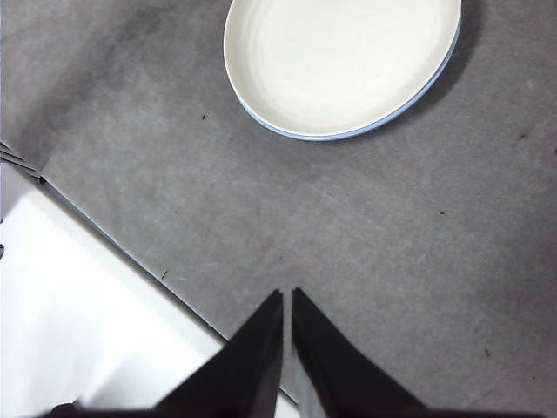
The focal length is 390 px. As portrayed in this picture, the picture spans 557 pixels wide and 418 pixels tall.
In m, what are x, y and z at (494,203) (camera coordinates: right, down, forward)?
(0.149, -0.003, 0.280)

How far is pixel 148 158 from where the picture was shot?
0.405m

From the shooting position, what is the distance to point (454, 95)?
31.0 cm

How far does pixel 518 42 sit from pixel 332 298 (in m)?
0.244

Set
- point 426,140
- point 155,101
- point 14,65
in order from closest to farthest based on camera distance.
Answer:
point 426,140
point 155,101
point 14,65

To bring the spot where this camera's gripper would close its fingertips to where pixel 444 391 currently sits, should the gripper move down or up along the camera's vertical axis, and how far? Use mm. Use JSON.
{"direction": "down", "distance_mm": 93}

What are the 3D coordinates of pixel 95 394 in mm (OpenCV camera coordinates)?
(-171, 168, 355)

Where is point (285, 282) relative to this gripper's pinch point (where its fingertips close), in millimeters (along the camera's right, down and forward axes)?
(-1, 32, 197)

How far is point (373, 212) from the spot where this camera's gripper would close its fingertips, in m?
0.201

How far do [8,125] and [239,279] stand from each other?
39.0cm

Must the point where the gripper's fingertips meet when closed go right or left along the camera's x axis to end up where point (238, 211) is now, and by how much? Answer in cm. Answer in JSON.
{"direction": "left", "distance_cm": 4.4}

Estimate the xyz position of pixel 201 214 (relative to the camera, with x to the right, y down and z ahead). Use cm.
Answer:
(-7.8, 0.6, 36.5)

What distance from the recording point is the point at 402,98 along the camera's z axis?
1.021 ft

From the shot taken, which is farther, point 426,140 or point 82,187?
point 82,187

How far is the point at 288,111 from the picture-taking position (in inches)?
13.88

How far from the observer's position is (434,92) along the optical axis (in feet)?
1.039

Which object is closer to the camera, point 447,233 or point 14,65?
point 447,233

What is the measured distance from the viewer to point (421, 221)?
0.295m

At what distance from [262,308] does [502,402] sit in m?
0.227

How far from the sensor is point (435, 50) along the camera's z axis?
1.015 ft

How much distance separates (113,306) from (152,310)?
0.147 feet

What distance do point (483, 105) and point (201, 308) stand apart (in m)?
0.281

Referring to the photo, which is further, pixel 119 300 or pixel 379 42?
pixel 119 300

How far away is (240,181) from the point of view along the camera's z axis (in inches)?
14.19

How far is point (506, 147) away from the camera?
0.287 m

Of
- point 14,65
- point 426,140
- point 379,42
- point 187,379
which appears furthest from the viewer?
point 14,65

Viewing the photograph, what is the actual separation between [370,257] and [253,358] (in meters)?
0.232
